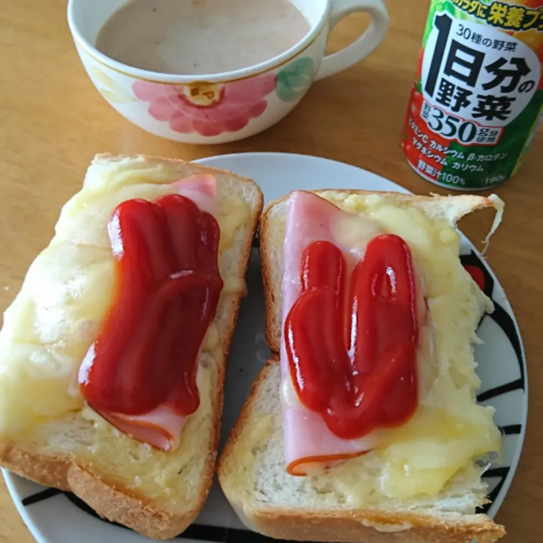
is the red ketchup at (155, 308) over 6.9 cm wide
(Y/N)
N.

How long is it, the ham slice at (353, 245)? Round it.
10 cm.

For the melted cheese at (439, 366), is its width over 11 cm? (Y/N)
N.

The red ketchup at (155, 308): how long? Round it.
7 cm.

